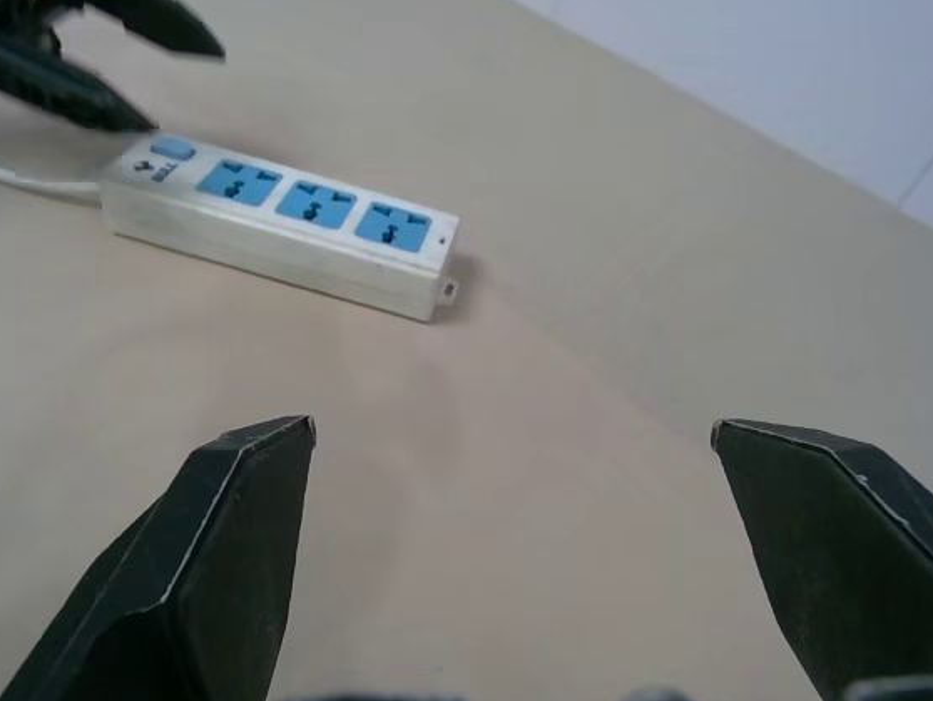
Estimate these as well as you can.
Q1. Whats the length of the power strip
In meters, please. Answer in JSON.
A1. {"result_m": 0.169}

